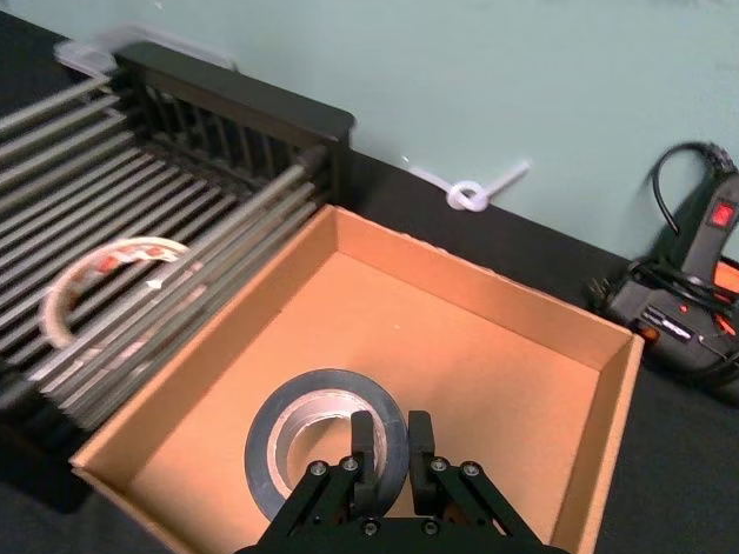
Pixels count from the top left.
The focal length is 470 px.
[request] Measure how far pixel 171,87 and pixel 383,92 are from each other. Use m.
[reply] ~0.155 meters.
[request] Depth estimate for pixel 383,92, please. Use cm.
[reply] ~35.9 centimeters.
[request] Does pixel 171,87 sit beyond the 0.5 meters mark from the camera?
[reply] No.
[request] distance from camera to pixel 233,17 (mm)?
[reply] ~399 millimeters.
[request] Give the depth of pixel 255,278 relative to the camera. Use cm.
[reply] ~26.9 centimeters.
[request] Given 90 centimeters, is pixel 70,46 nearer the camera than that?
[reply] Yes.
